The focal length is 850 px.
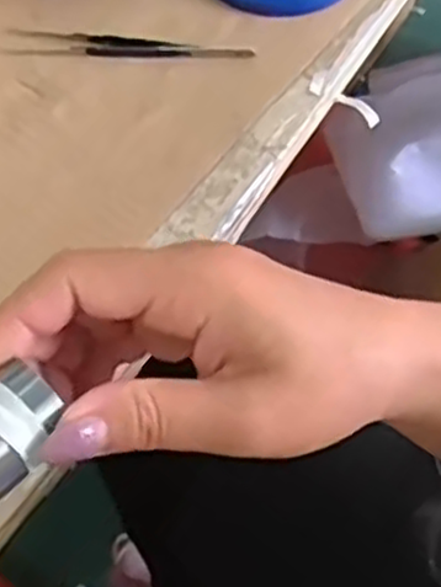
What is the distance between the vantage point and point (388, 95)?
3.304 ft

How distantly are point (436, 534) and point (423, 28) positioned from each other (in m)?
1.28

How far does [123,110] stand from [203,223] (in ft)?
0.25

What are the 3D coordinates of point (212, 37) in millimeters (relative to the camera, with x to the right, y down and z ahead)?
(-5, -141, 456)

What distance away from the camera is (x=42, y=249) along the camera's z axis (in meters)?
0.40

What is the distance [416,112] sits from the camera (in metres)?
0.99

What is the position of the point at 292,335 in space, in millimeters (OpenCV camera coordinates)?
(21, 12, 253)

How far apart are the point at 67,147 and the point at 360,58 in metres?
0.17

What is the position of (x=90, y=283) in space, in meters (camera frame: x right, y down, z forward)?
(-0.037, -0.003, 0.247)

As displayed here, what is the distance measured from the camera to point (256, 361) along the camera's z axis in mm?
251

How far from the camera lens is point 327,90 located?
455 millimetres

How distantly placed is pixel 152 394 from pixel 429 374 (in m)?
0.09

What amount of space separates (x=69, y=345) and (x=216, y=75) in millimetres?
215

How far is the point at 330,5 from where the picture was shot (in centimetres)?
47.6

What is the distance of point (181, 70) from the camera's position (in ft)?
1.46

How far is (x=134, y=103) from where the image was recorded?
0.43 metres

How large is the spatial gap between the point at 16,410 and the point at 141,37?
275 mm

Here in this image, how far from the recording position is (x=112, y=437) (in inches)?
9.73
